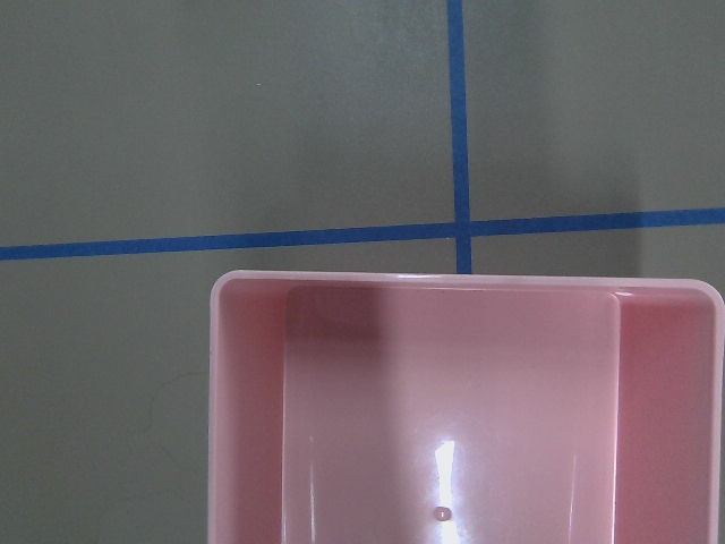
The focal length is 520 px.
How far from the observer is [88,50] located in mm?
383

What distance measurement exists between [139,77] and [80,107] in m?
0.050

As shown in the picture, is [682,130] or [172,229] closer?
[682,130]

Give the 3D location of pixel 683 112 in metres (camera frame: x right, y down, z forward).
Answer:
(0.204, -0.101, 0.334)

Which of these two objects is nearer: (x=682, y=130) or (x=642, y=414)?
(x=642, y=414)

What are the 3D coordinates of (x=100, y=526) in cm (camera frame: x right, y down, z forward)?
(-19.7, 19.1, 38.9)

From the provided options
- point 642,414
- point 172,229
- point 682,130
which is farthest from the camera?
point 172,229

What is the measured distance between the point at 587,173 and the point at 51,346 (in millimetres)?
401

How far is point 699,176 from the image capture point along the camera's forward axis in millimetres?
333

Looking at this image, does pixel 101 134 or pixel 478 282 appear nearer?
pixel 478 282

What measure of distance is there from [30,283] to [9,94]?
143 millimetres

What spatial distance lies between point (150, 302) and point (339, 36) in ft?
0.757

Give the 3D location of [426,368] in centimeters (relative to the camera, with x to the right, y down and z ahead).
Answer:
(4.2, 6.7, 35.4)

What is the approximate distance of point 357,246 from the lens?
1.186 feet

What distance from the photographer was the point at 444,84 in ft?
1.154

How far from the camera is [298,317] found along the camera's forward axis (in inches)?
14.29

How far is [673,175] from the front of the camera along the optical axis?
33.5cm

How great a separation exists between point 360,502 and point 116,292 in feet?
0.758

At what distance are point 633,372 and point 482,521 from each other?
14.0 centimetres

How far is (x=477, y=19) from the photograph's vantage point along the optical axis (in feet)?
1.142

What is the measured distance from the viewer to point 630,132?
0.338m

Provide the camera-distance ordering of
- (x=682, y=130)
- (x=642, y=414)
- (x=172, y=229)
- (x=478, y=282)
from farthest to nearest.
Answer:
(x=172, y=229)
(x=682, y=130)
(x=642, y=414)
(x=478, y=282)

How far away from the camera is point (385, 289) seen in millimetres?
356
